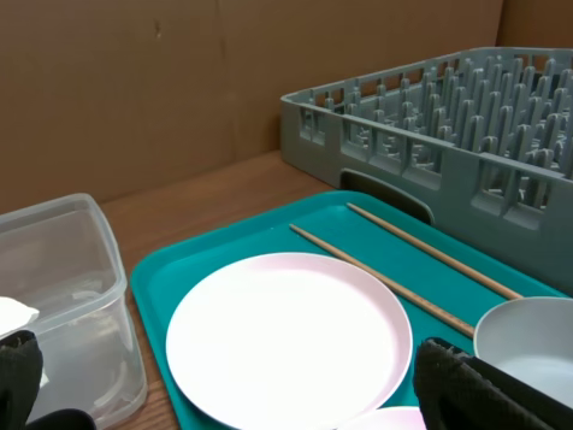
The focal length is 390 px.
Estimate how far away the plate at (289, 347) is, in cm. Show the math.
Real size ≈ 18.2 cm
Edge pixels: (166, 341), (411, 341)
Apparent size = 411 - 166 = 245 px
Depth = focal length * real size / apparent size = 390 * 18.2 / 245 = 29.0 cm
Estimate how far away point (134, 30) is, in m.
0.532
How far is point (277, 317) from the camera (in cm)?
33.6
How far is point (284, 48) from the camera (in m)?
0.635
